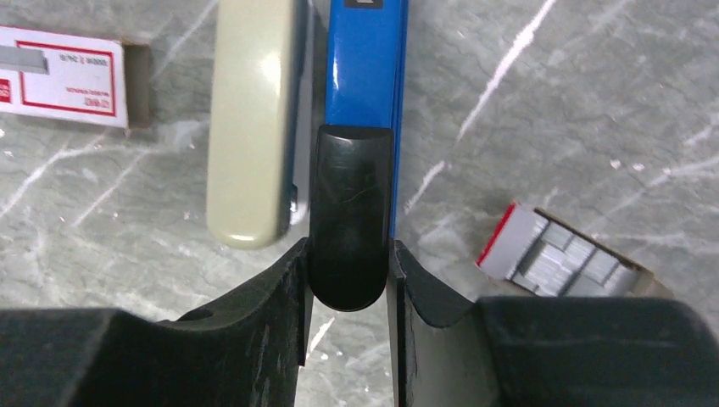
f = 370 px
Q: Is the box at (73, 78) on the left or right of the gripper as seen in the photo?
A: Aligning the TCP with the box at (73, 78) requires a shift to the left.
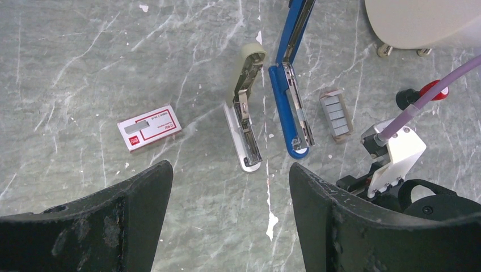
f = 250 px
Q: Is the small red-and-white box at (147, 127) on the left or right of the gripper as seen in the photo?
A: Aligning the TCP with the small red-and-white box at (147, 127) requires a shift to the left.
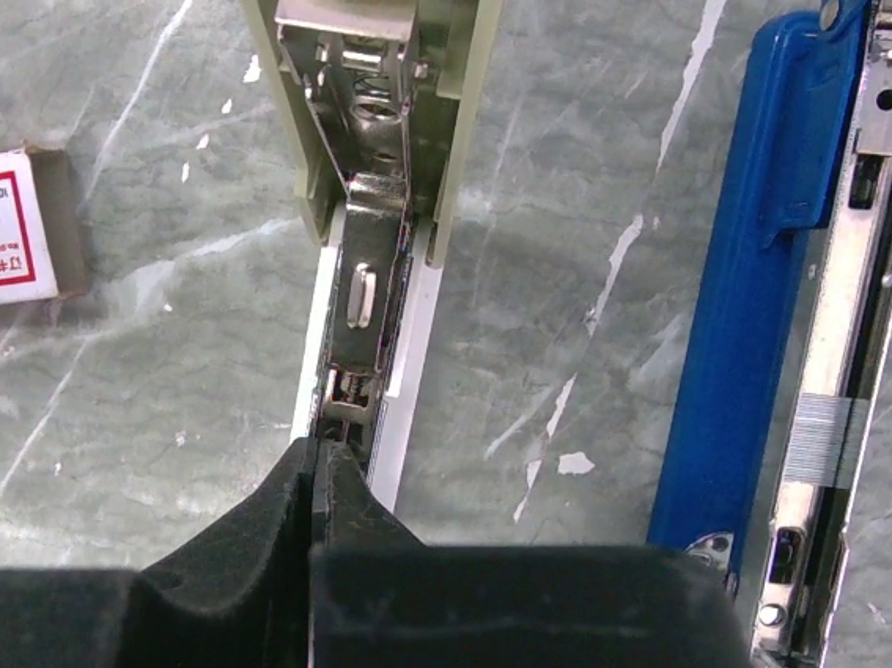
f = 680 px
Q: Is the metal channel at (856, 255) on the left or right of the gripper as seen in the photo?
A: Aligning the TCP with the metal channel at (856, 255) requires a shift to the right.
